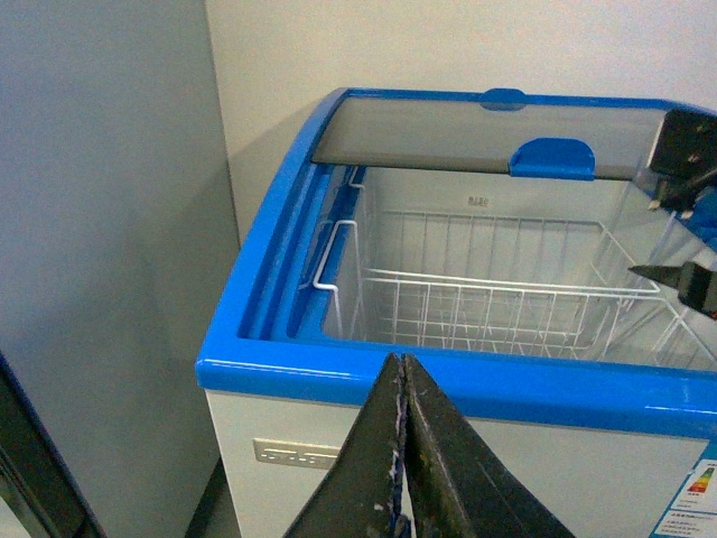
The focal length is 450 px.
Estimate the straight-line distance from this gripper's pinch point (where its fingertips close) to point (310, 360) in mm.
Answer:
175

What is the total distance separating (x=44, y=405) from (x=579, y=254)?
2.622 feet

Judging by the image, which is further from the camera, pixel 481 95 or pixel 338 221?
pixel 481 95

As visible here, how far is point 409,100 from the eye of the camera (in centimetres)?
70.2

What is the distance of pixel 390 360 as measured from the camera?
0.09 metres

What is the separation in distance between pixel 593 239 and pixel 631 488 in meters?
0.56

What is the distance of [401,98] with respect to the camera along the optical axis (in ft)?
2.32

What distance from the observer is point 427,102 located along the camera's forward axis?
27.09 inches

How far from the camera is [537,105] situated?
26.83 inches

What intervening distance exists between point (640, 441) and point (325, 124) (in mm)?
461

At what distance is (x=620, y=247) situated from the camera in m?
0.67

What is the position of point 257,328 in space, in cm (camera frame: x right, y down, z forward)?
(-6.9, 3.6, 30.3)

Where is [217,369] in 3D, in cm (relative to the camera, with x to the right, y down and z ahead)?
(-8.5, 5.7, 27.1)

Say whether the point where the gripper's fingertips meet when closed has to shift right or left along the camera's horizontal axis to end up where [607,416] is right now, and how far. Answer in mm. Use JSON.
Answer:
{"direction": "right", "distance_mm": 130}

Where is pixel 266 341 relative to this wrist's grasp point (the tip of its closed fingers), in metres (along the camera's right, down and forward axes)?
(-0.067, 0.020, 0.180)

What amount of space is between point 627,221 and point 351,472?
2.400ft

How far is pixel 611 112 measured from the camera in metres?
0.66

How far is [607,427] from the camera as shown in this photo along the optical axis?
252mm

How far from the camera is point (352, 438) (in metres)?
0.07

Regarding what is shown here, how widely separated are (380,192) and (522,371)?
545 millimetres

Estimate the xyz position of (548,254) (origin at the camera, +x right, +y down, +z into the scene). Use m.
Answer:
(0.333, -0.036, 0.780)

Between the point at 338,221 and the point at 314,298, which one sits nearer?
the point at 314,298

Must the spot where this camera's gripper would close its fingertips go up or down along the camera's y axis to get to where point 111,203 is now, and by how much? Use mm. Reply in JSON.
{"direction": "up", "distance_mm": 111}

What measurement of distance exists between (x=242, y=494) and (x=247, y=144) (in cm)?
64.6

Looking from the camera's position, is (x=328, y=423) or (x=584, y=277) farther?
(x=584, y=277)

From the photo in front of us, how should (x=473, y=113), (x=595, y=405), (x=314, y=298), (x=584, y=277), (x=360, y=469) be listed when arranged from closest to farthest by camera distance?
(x=360, y=469)
(x=595, y=405)
(x=314, y=298)
(x=473, y=113)
(x=584, y=277)

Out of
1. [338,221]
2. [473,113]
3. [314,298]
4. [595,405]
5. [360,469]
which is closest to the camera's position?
[360,469]
